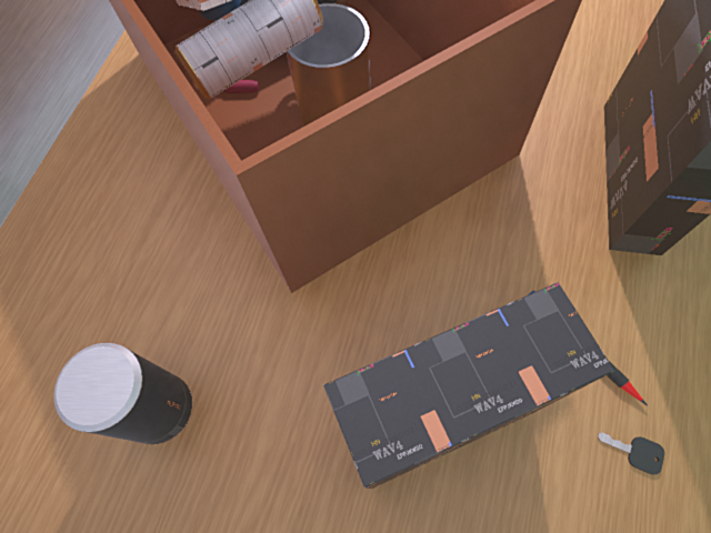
The can at x=247, y=41 has a depth from the camera of 46.8 cm.
The box at x=464, y=384 has a depth from the camera of 30.8 cm.
The mug at x=331, y=48 has a depth from the camera of 58.7 cm.
The key at x=639, y=452 has a depth from the camera of 46.0 cm.
The spot at pixel x=593, y=58 has a depth from the camera of 64.1 cm.
